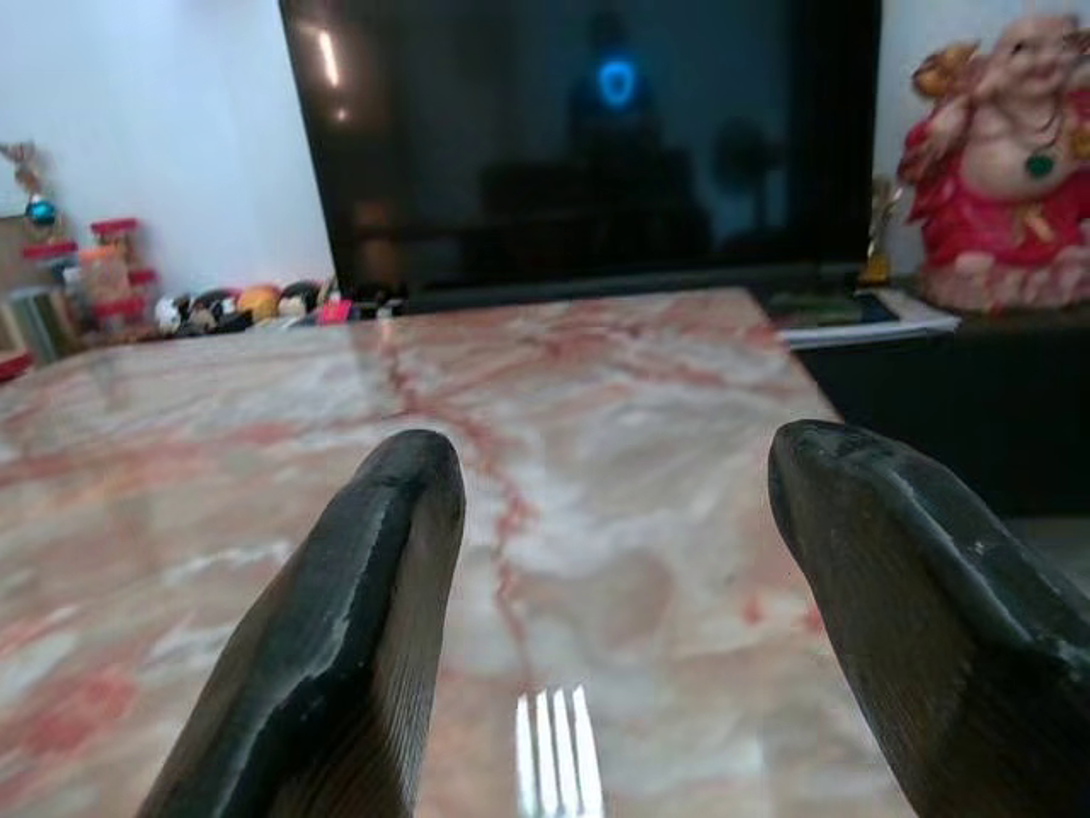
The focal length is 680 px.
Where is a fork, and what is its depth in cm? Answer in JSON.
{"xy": [559, 750], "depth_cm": 22.6}
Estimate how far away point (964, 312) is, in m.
1.17
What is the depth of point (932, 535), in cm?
6.6
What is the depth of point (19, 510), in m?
0.46
